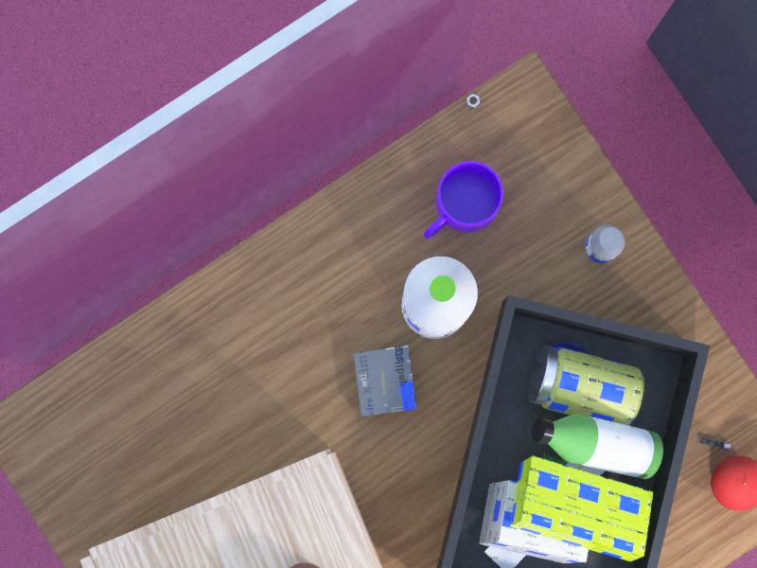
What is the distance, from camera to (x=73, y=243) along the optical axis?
2639mm

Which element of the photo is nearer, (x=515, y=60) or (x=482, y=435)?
(x=482, y=435)

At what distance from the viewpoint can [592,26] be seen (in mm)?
3524

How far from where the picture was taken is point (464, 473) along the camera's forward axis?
95.63 inches

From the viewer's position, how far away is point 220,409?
255.0 centimetres

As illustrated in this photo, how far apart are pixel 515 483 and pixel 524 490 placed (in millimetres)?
35

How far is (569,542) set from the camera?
2413 mm

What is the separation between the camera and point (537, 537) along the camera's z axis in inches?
95.05

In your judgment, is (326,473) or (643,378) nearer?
(326,473)

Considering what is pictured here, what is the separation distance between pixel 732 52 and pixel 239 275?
95.0 centimetres

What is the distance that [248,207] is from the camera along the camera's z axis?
3323 millimetres

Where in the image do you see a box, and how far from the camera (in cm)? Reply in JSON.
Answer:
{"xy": [581, 508], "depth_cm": 239.5}

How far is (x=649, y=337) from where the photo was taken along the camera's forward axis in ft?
7.995

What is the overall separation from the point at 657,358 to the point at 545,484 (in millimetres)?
272

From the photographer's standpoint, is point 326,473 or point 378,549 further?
point 378,549

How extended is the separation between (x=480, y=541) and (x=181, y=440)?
1.361 ft

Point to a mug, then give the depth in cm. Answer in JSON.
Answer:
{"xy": [467, 198], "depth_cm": 256.7}

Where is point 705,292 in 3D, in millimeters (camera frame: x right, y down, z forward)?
(586, 14, 3488)

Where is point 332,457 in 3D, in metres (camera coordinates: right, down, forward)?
(-0.055, 0.208, 2.333)
